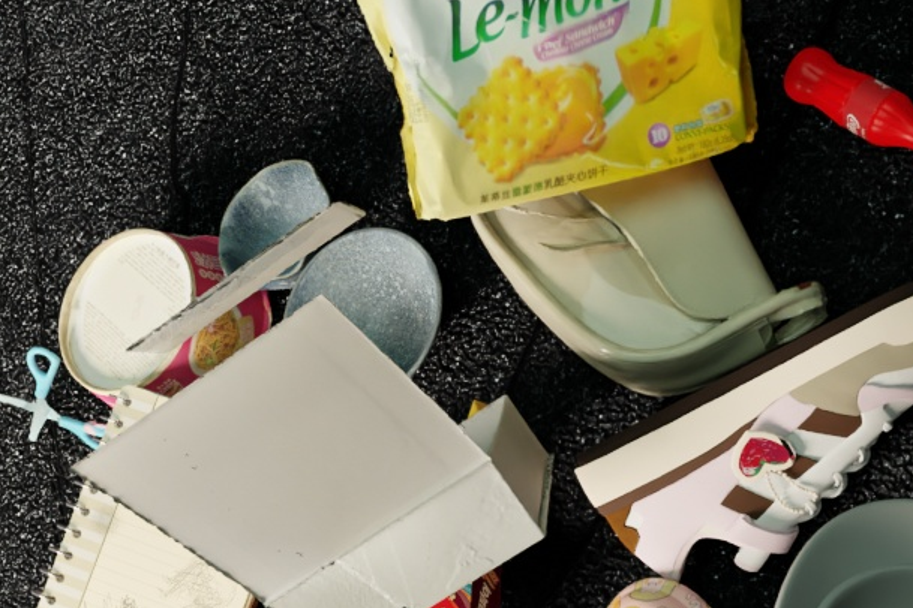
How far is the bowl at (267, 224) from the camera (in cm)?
107.9
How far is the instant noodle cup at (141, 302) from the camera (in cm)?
111.5
